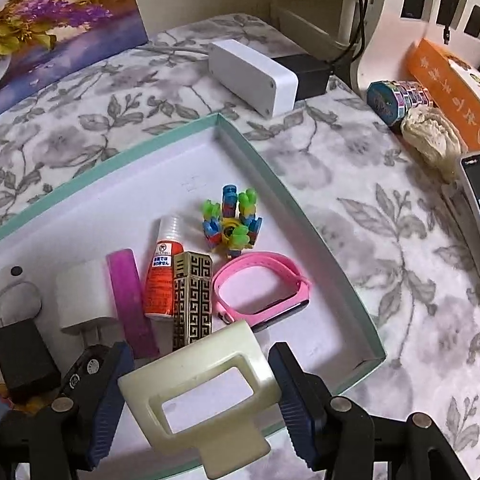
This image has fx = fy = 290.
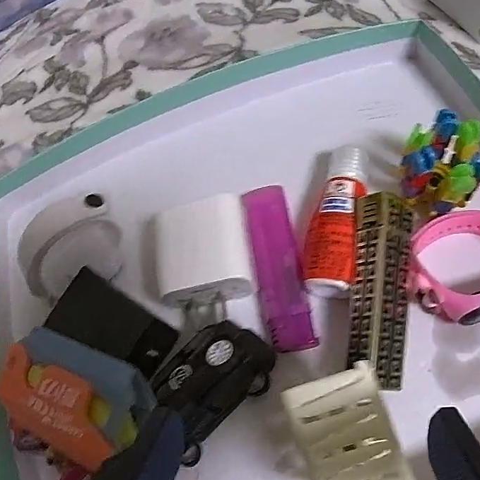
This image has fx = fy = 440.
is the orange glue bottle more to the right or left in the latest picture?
right
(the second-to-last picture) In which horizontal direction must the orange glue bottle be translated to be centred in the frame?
right
